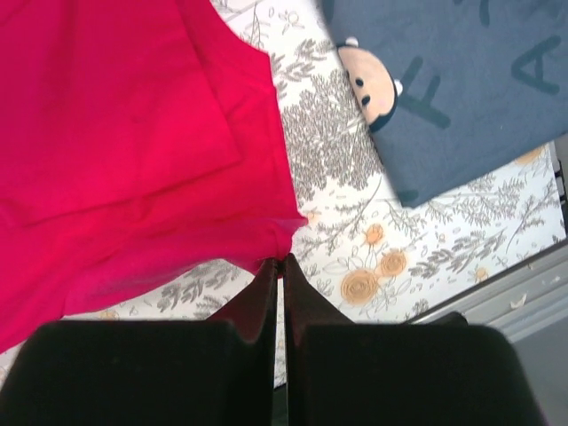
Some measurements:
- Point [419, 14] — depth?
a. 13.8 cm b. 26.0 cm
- b
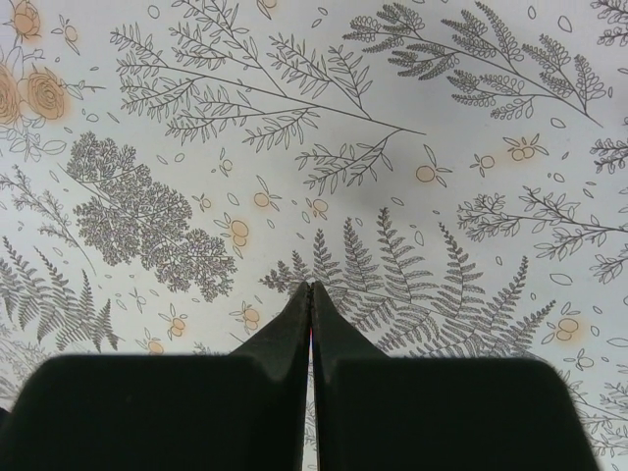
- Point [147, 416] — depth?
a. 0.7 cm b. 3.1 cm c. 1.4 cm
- b
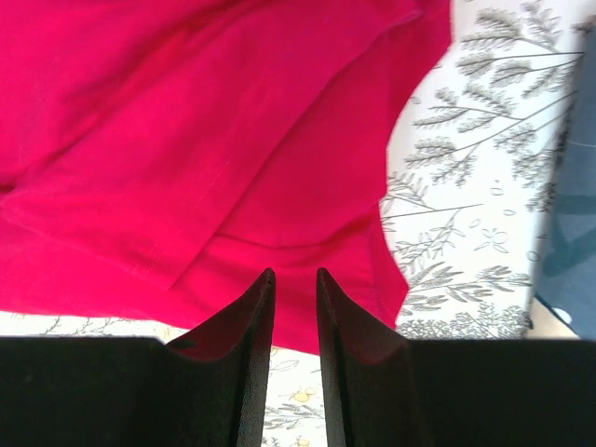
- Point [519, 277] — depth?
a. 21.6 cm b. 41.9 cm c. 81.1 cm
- a
